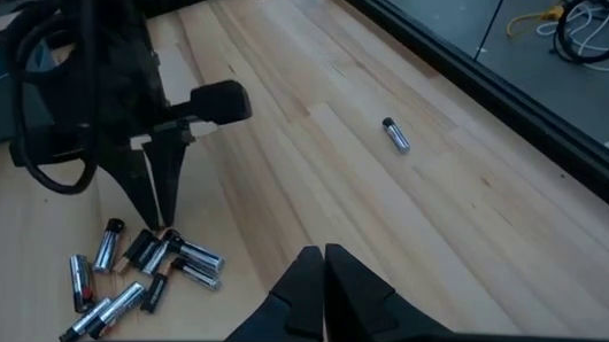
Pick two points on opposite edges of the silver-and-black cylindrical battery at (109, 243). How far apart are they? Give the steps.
True span ≈ 4.9 cm
Edge pixels: (100, 272), (118, 219)
Apparent span = √((118 − 100)² + (272 − 219)²) = 56 px
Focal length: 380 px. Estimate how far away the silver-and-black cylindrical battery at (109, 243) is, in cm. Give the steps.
Distance = focal length × true span ÷ apparent span = 380 × 4.9 ÷ 56 = 33.3 cm
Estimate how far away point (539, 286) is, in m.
0.261
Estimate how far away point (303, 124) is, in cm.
39.3
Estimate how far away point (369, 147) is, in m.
0.361
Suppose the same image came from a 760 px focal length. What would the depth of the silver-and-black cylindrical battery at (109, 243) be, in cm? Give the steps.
Distance = focal length × true span ÷ apparent span = 760 × 4.9 ÷ 56 = 66.5 cm
